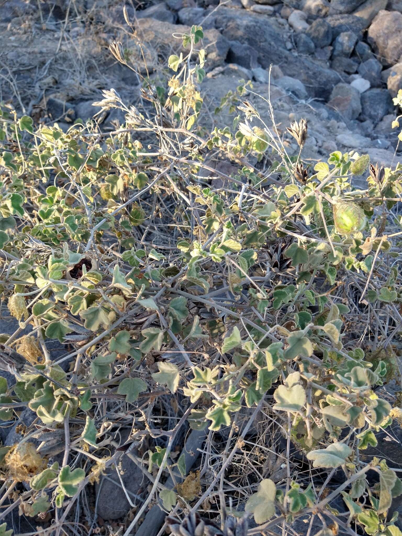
The picture puts the dark rock at <275, 49> at a depth of 2.03 m.
From the viewpoint of this photo, the rock at <165, 40> is 1.88 m away.
Of pixel <91, 307> and pixel <51, 71>, the shallower in depth is pixel <91, 307>.
Relative to the camera, pixel <209, 323> sits at a depth of 1.00 m.
The distance from the camera to pixel <353, 244> is 0.93 m.
distance from the rock at <165, 40> to the dark rock at <275, 49> is roughly 0.38 m
